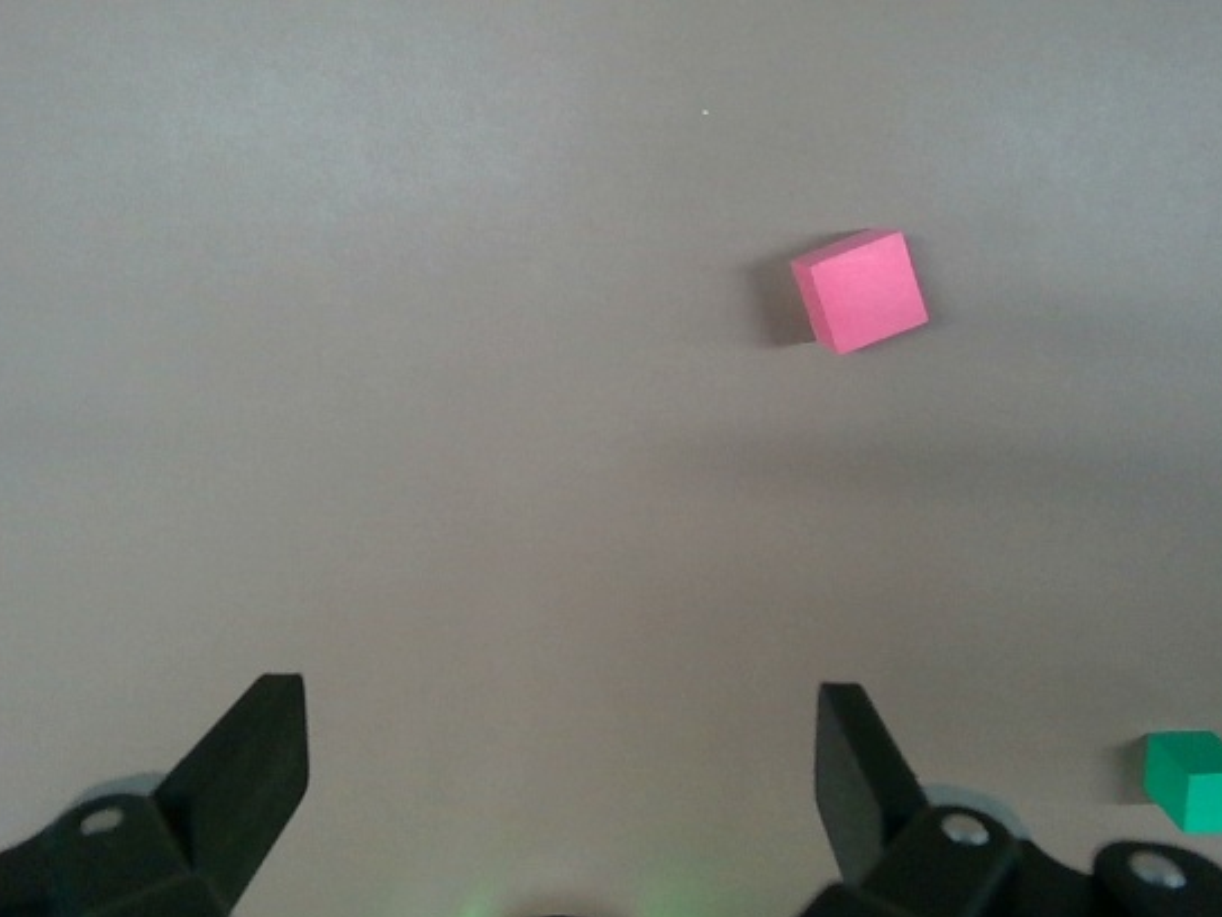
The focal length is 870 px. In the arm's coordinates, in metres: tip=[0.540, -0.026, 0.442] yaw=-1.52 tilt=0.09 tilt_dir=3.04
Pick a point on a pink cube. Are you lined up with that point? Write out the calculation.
Pink cube: at (862, 292)
Spot straight below the gripper: (611, 376)
Gap right in the picture ≈ 0.155 m
Gap up in the picture ≈ 0.059 m
Picture right, in the arm's axes = (cos(yaw), sin(yaw)) = (cos(-1.52), sin(-1.52)) = (0.051, -0.999)
Picture up, in the arm's axes = (-sin(yaw), cos(yaw)) = (0.999, 0.051)
Move = gap right × picture right + gap up × picture up = 0.155 × (0.051, -0.999) + 0.059 × (0.999, 0.051) = (0.067, -0.152) m
Goal = tip + move = (0.540, -0.026) + (0.067, -0.152) = (0.607, -0.178) m
Distance to move = √(0.067² + (-0.152)²) = 0.166 m
Lined up (within 0.02 m)? 0.166 ≥ 0.02, so no
